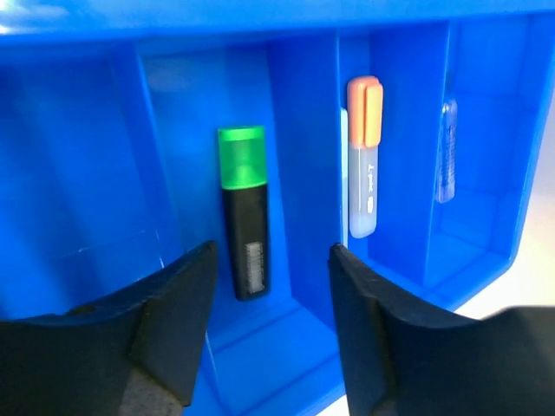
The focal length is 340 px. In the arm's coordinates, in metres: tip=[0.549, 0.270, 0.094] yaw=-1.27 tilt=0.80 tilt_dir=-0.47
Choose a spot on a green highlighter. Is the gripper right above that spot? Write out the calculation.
Green highlighter: at (244, 211)
Going straight down, the gripper lands at: (212, 209)
Gap right in the picture ~ 0.013 m
Gap up in the picture ~ 0.000 m
Picture right, in the arm's axes = (cos(yaw), sin(yaw)) = (cos(-1.27), sin(-1.27)) = (0.296, -0.955)
Picture up, in the arm's axes = (-sin(yaw), cos(yaw)) = (0.955, 0.296)
Move = gap right * picture right + gap up * picture up = 0.013 * (0.296, -0.955) + 0.000 * (0.955, 0.296) = (0.004, -0.012) m
Target = tip + move = (0.549, 0.270) + (0.004, -0.012) = (0.553, 0.258) m
Length of the move = sqrt(0.004**2 + (-0.012)**2) = 0.013 m
Lined up (within 0.02 m)? 0.013 < 0.02, so yes
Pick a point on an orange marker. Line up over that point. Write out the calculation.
Orange marker: at (364, 158)
Going straight down, the gripper lands at: (212, 209)
Gap right in the picture ~ 0.108 m
Gap up in the picture ~ 0.020 m
Picture right, in the arm's axes = (cos(yaw), sin(yaw)) = (cos(-1.27), sin(-1.27)) = (0.296, -0.955)
Picture up, in the arm's axes = (-sin(yaw), cos(yaw)) = (0.955, 0.296)
Move = gap right * picture right + gap up * picture up = 0.108 * (0.296, -0.955) + 0.020 * (0.955, 0.296) = (0.051, -0.097) m
Target = tip + move = (0.549, 0.270) + (0.051, -0.097) = (0.600, 0.173) m
Length of the move = sqrt(0.051**2 + (-0.097)**2) = 0.110 m
Lined up to begin with (within 0.02 m)? 0.110 >= 0.02, so no
